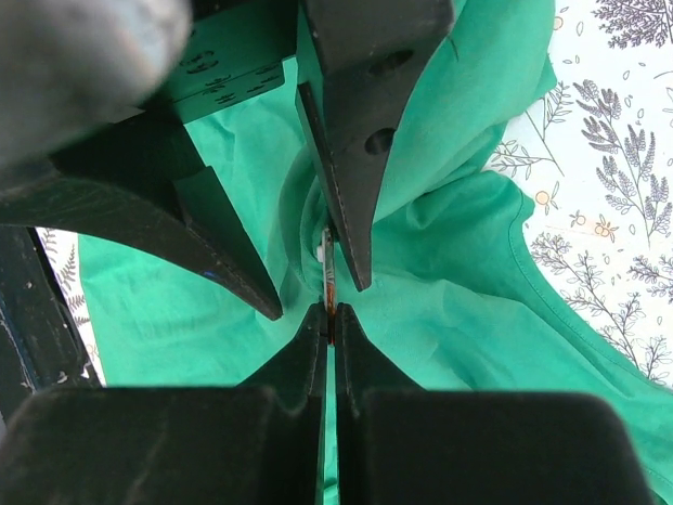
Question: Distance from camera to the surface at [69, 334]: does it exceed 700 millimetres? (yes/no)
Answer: No.

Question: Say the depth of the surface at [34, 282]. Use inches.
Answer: Approximately 15.3 inches.

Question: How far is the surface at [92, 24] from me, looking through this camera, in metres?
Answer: Approximately 0.061 metres.

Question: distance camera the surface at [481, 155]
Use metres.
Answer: Approximately 0.266 metres.

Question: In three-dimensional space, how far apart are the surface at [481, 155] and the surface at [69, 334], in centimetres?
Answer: Approximately 38.3 centimetres.

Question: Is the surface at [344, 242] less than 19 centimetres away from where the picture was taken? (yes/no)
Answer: Yes.

